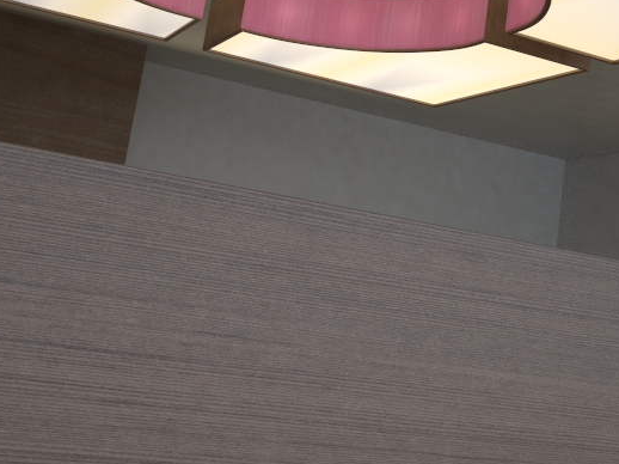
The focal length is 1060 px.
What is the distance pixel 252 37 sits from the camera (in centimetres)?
410

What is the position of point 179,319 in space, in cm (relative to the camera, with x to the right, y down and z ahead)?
(-14, 9, 115)

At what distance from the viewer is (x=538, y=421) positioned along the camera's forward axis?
133 cm

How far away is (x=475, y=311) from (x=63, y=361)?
0.48 m

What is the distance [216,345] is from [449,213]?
24.8ft

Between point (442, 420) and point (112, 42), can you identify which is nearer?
point (442, 420)

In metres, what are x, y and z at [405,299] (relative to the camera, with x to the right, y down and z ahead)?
(0.11, 0.08, 1.26)

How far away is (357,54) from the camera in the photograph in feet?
13.5

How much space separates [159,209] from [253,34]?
2.95 m

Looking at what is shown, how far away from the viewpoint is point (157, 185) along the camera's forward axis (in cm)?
114

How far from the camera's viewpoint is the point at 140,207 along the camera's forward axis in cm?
114

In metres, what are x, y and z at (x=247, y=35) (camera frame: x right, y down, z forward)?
(-0.24, -0.76, 4.08)

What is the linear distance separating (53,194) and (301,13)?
306cm

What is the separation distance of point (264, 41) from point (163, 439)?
3.14 metres

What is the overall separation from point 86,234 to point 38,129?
598 centimetres

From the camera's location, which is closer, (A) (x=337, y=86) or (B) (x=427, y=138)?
(A) (x=337, y=86)

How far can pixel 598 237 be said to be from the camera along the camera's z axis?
8.54 meters

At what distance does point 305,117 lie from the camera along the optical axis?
26.7ft

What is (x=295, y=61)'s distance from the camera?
4396 millimetres

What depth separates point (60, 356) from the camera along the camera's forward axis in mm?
1105

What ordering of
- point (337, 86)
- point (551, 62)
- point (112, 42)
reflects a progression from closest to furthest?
1. point (551, 62)
2. point (112, 42)
3. point (337, 86)

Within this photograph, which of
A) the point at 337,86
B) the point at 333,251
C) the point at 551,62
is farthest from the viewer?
the point at 337,86

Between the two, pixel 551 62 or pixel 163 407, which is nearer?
pixel 163 407
